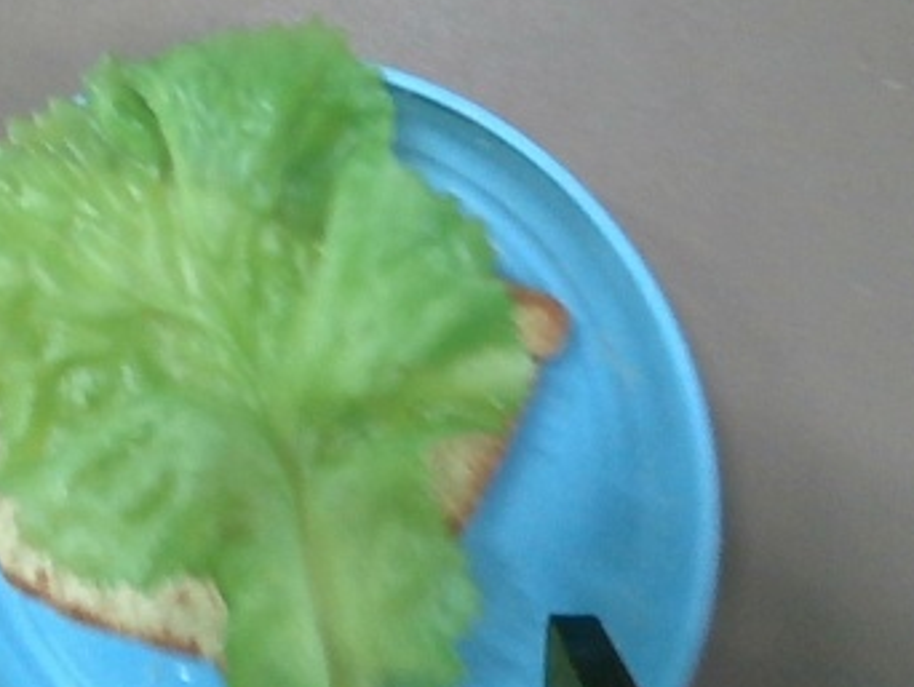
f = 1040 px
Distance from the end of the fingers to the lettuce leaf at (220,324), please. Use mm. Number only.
65
